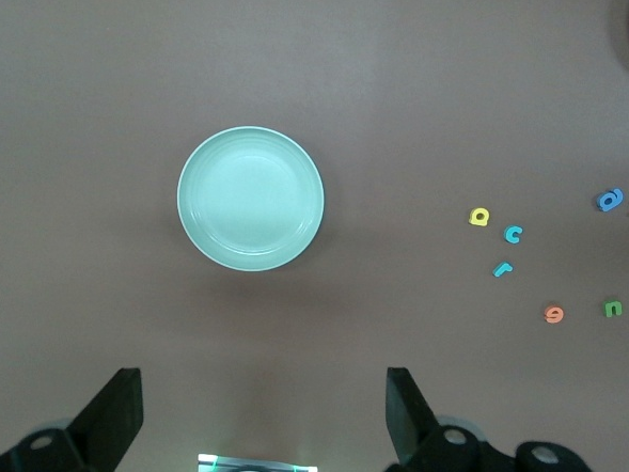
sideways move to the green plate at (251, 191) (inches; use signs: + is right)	-2
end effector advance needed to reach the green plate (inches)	17
